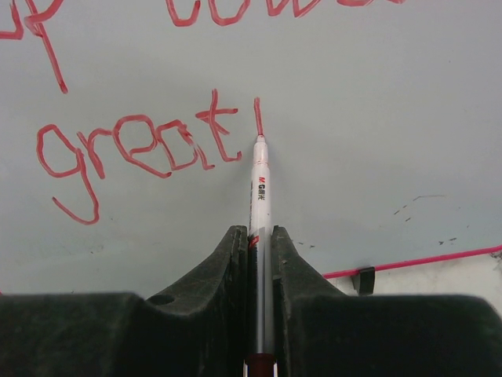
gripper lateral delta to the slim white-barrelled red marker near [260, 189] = Left 0.1 cm.
